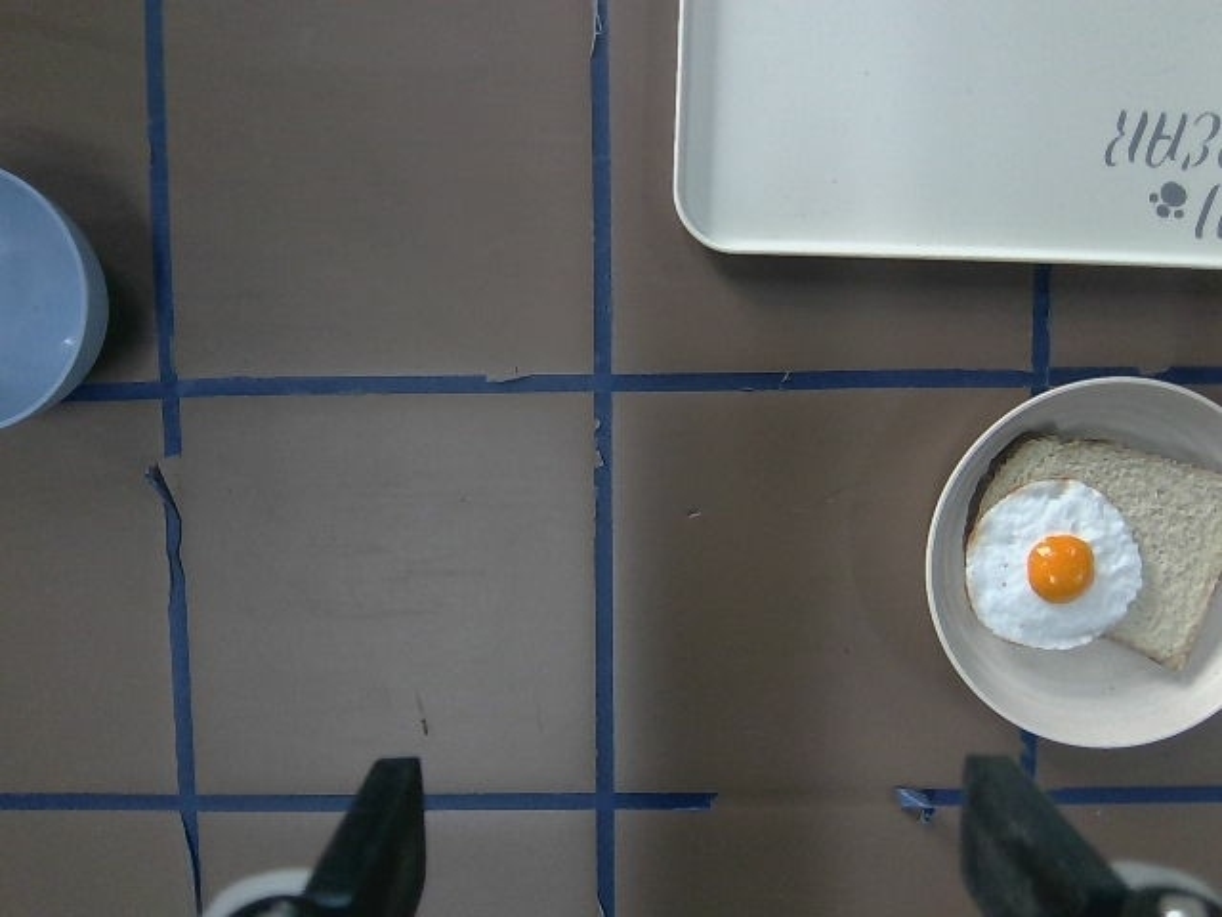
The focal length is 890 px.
With fingers that open to 2 inches, is the fried egg at pixel [1054, 558] too wide for the gripper to close around it?
Answer: yes
Looking through the camera, how would the fried egg at pixel [1054, 558] have to move, left/right, up/down and forward/back, to end up at the bread at pixel [1169, 501]?
Answer: 2.7 inches right, 1.2 inches up and 0.5 inches forward
